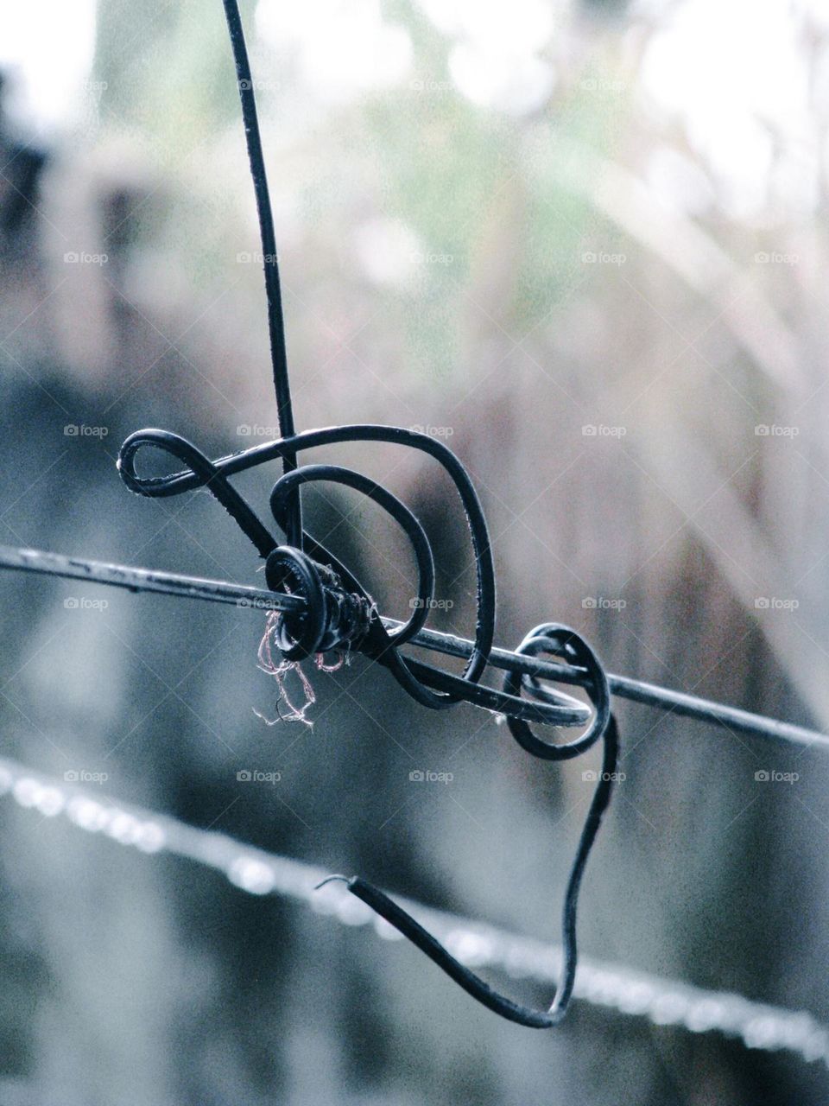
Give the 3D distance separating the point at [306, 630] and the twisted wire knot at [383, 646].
I'd say 0.012m.
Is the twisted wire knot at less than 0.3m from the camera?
Yes
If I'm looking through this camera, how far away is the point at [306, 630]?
About 0.142m from the camera.
